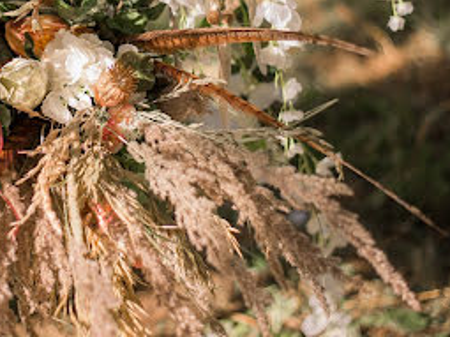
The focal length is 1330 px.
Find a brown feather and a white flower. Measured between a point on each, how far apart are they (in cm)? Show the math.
Brown feather: at (276, 124), depth ≈ 133.6 cm
White flower: at (73, 73), depth ≈ 133.4 cm
Gap in the image plane ≈ 21.0 cm
Depth gap = 133.6 − 133.4 = 0.2 cm
Distance = √(gap in the image plane² + depth gap²) = √(21.0² + 0.2²) = 21.0 cm
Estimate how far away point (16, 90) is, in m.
1.320
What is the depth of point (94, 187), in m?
1.239
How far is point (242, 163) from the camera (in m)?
1.253
